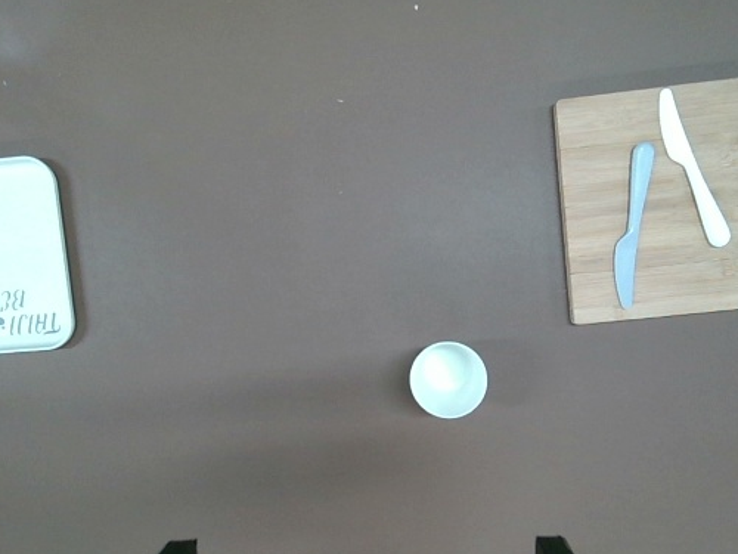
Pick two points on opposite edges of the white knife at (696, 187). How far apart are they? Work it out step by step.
Actual size ~ 16.6 cm
Opposite edges: (660, 100), (721, 246)
Size in pixels = sqrt((721 - 660)**2 + (246 - 100)**2) = 158 px
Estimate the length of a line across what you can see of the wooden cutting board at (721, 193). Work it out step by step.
Actual size ~ 23.6 cm
Opposite edges: (711, 82), (733, 307)
Size in pixels = sqrt((733 - 711)**2 + (307 - 82)**2) = 226 px
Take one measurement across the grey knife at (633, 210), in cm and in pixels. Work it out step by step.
Actual size ~ 16.8 cm
Opposite edges: (620, 301), (643, 142)
Size in pixels = sqrt((643 - 620)**2 + (301 - 142)**2) = 161 px
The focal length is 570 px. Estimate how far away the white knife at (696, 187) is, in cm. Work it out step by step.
Depth = focal length * actual size / size in pixels = 570 * 16.6 / 158 = 59.9 cm
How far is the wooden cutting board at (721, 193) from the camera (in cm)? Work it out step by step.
Depth = focal length * actual size / size in pixels = 570 * 23.6 / 226 = 59.5 cm
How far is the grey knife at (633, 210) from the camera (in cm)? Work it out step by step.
Depth = focal length * actual size / size in pixels = 570 * 16.8 / 161 = 59.5 cm
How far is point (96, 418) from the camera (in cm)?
67.1
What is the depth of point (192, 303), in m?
0.652
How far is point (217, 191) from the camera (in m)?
0.638
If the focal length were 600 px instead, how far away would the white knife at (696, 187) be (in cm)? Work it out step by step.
Depth = focal length * actual size / size in pixels = 600 * 16.6 / 158 = 63.0 cm
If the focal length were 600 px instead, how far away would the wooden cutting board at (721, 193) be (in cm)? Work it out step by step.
Depth = focal length * actual size / size in pixels = 600 * 23.6 / 226 = 62.7 cm
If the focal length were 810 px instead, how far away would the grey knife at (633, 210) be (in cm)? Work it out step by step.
Depth = focal length * actual size / size in pixels = 810 * 16.8 / 161 = 84.5 cm
